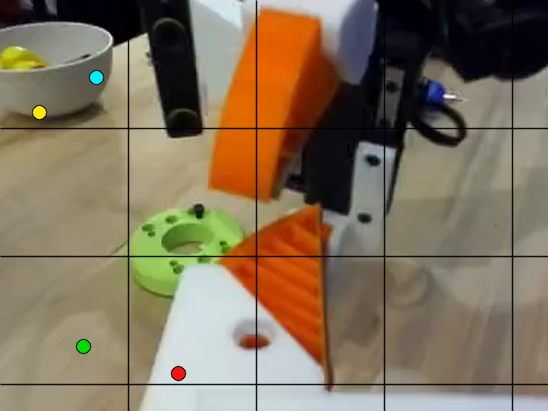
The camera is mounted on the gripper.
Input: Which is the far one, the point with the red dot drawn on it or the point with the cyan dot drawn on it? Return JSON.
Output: {"answer": "point with the cyan dot drawn on it"}
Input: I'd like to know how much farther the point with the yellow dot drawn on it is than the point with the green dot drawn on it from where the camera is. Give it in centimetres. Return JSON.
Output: {"answer_cm": 23.3}
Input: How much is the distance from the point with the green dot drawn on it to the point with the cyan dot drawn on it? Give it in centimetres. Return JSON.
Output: {"answer_cm": 34.1}
